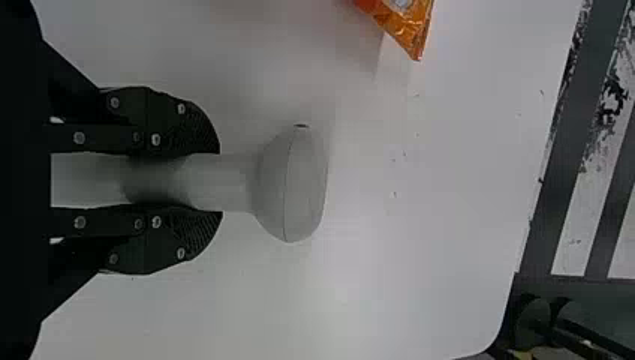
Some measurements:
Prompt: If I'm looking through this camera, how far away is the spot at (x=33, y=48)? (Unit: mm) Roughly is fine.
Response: approximately 117 mm

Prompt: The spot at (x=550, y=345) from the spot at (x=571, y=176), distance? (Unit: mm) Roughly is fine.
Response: approximately 1005 mm

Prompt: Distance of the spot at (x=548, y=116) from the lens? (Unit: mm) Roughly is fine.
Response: approximately 382 mm

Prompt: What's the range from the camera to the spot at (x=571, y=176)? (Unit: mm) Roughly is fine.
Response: approximately 1832 mm

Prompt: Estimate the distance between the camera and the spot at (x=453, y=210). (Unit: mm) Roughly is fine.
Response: approximately 332 mm

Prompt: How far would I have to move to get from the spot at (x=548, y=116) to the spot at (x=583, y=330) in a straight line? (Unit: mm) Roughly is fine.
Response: approximately 2241 mm

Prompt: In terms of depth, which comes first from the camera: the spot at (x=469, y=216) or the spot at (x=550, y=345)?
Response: the spot at (x=469, y=216)

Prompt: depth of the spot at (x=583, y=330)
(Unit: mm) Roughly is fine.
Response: approximately 1929 mm

